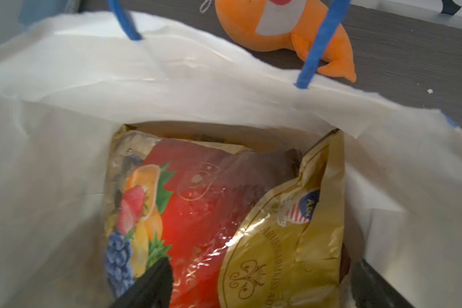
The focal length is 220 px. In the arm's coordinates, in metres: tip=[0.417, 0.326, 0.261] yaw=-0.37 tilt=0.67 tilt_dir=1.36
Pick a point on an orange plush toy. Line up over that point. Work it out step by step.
Orange plush toy: pixel (272, 16)
Spot straight below the gripper: (275, 239)
Gap right in the picture ≈ -0.012 m
Gap up in the picture ≈ 0.230 m
Picture right, in the arm's axes = (cos(yaw), sin(yaw)) = (cos(-0.37), sin(-0.37)) = (0.932, -0.362)
Picture up, in the arm's axes = (-sin(yaw), cos(yaw)) = (0.362, 0.932)
Move = gap right × picture right + gap up × picture up = -0.012 × (0.932, -0.362) + 0.230 × (0.362, 0.932) = (0.072, 0.219) m
Target = tip + move = (0.417, 0.326) + (0.072, 0.219) = (0.489, 0.545) m
Distance to move = √(0.072² + 0.219²) = 0.231 m
Lined up to begin with (within 0.02 m)? 0.231 ≥ 0.02, so no
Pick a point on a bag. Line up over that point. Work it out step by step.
Bag: pixel (52, 90)
Spot straight below the gripper: (275, 239)
Gap right in the picture ≈ -0.120 m
Gap up in the picture ≈ 0.081 m
Picture right, in the arm's axes = (cos(yaw), sin(yaw)) = (cos(-0.37), sin(-0.37)) = (0.932, -0.362)
Picture up, in the arm's axes = (-sin(yaw), cos(yaw)) = (0.362, 0.932)
Move = gap right × picture right + gap up × picture up = -0.120 × (0.932, -0.362) + 0.081 × (0.362, 0.932) = (-0.083, 0.119) m
Target = tip + move = (0.417, 0.326) + (-0.083, 0.119) = (0.334, 0.445) m
Distance to move = √((-0.083)² + 0.119²) = 0.145 m
Lined up to begin with (within 0.02 m)? 0.145 ≥ 0.02, so no
